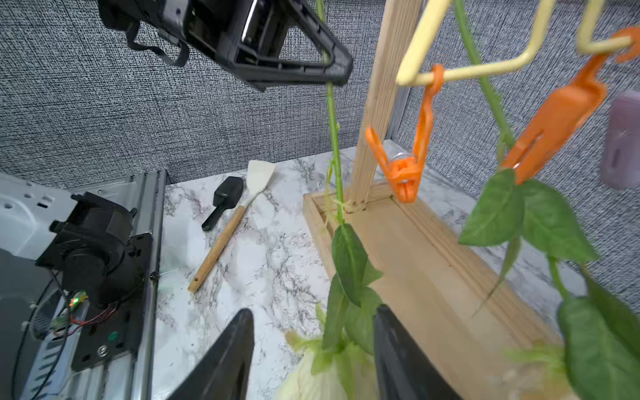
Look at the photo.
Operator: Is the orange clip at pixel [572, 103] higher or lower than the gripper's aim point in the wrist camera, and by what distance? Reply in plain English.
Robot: Roughly 77 millimetres up.
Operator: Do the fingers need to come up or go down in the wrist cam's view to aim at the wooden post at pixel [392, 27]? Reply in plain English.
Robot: Shift up.
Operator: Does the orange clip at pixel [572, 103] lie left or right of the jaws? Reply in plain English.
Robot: From what I can see, right.
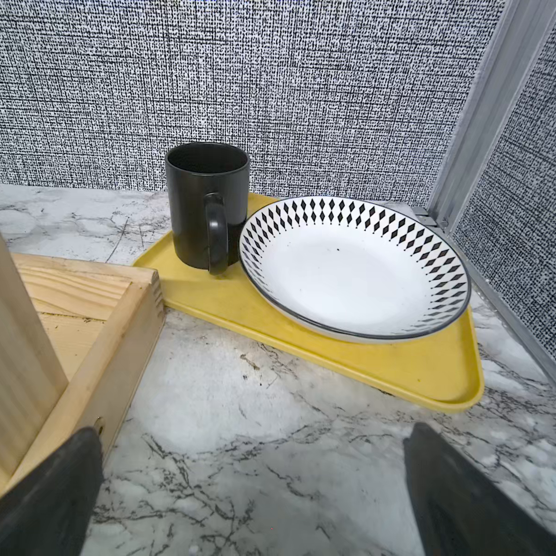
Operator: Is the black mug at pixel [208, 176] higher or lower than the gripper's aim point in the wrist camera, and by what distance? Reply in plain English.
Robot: Roughly 38 millimetres up.
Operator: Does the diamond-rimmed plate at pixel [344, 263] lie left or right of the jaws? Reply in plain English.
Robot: From what I can see, right.
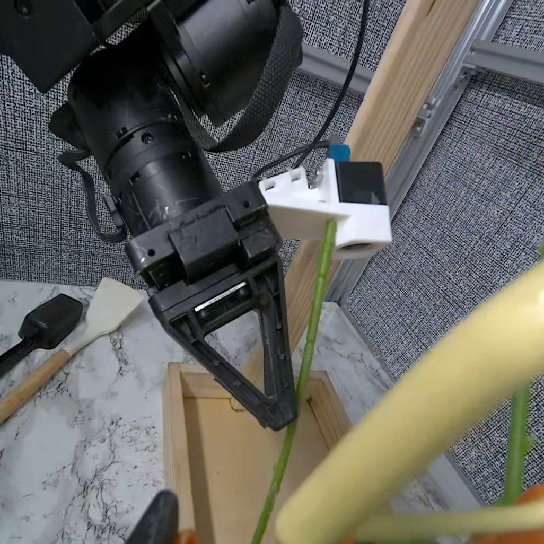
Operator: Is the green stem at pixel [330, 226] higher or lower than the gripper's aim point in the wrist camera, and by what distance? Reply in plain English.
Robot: Roughly 39 millimetres up.
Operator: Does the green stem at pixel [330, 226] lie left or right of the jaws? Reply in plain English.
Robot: From what I can see, right.
